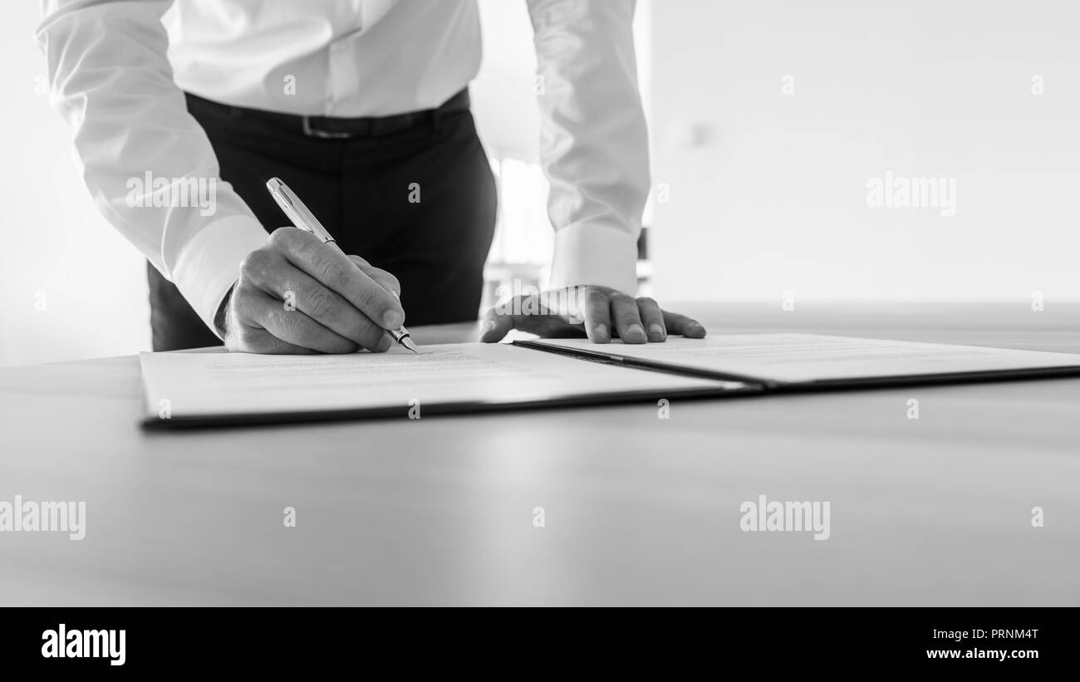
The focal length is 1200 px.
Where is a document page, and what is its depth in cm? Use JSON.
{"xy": [385, 382], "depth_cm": 45.2}
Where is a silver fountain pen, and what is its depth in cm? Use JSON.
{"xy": [323, 237], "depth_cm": 59.9}
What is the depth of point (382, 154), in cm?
83.3
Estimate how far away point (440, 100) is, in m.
0.875
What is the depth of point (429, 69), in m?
0.867
